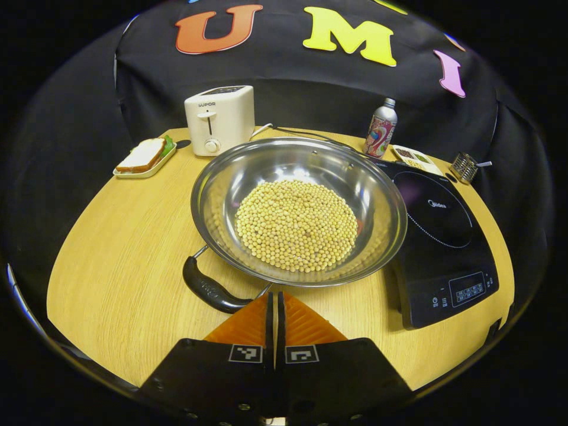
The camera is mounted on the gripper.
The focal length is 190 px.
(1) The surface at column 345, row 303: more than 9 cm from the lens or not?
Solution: Yes.
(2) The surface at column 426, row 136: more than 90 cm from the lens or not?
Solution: No.
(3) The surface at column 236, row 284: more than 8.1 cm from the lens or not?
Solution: Yes.
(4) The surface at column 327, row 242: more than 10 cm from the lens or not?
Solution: Yes.
